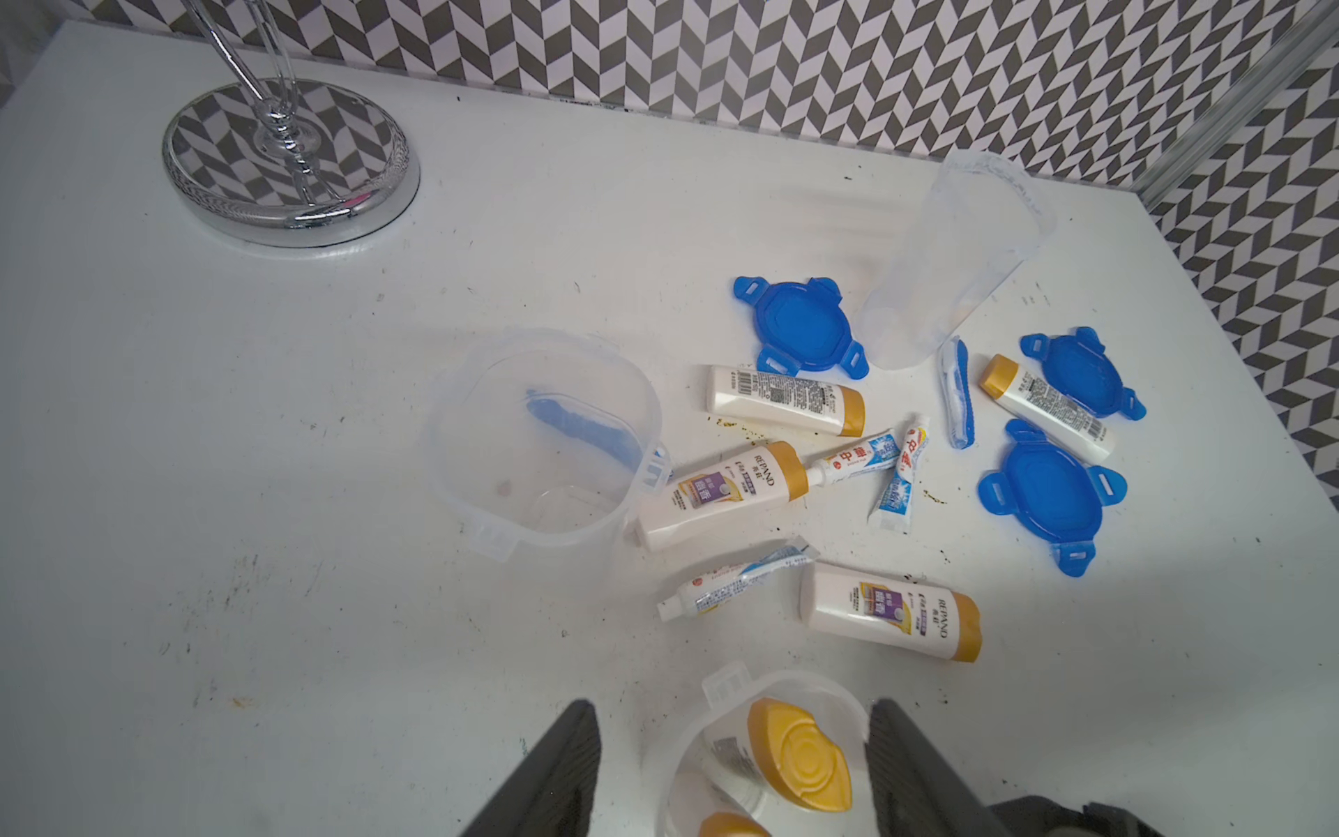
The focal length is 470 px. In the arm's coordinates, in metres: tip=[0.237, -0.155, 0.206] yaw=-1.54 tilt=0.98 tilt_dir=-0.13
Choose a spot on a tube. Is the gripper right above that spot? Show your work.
Tube: at (713, 588)
Where the gripper would land: (628, 717)
Gap right in the picture ≈ 0.046 m
Gap up in the picture ≈ 0.066 m
Picture right, in the arm's axes = (cos(yaw), sin(yaw)) = (cos(-1.54), sin(-1.54)) = (0.031, -1.000)
Picture up, in the arm's axes = (-sin(yaw), cos(yaw)) = (1.000, 0.031)
Move = gap right * picture right + gap up * picture up = 0.046 * (0.031, -1.000) + 0.066 * (1.000, 0.031) = (0.067, -0.044) m
Goal = tip + move = (0.237, -0.155) + (0.067, -0.044) = (0.304, -0.199) m
Length of the move = sqrt(0.067^2 + (-0.044)^2) = 0.080 m
Lined up (within 0.02 m)? 0.080 >= 0.02, so no
